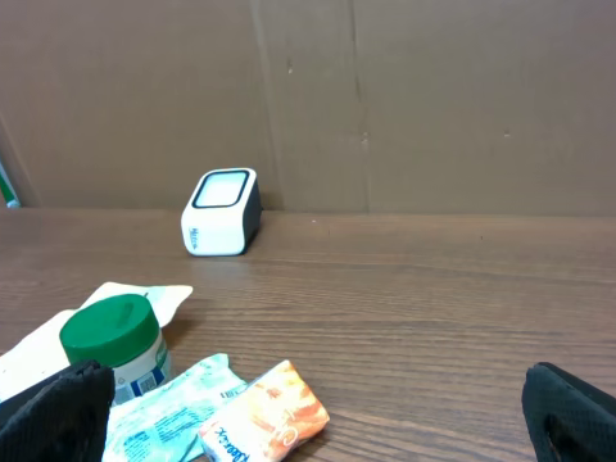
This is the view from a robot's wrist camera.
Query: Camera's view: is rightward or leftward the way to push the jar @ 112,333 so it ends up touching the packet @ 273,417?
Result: rightward
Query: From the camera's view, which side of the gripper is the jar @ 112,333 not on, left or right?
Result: right
